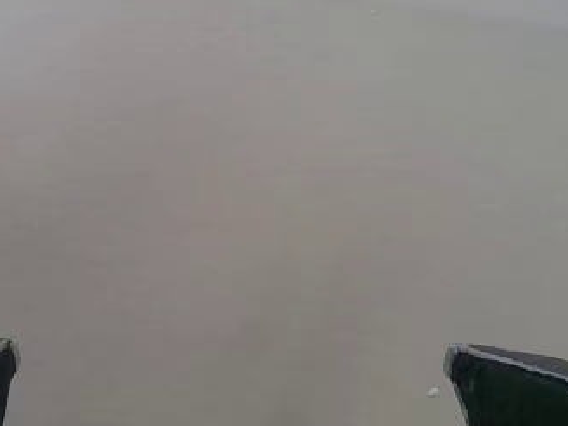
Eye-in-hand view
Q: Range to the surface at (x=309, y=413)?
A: Depth: 15.2 cm.
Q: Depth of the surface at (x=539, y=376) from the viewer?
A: Around 8.3 cm.
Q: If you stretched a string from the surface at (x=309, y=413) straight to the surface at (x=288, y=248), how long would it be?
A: Somewhere around 4.8 cm.
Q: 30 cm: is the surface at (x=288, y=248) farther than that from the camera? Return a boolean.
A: false
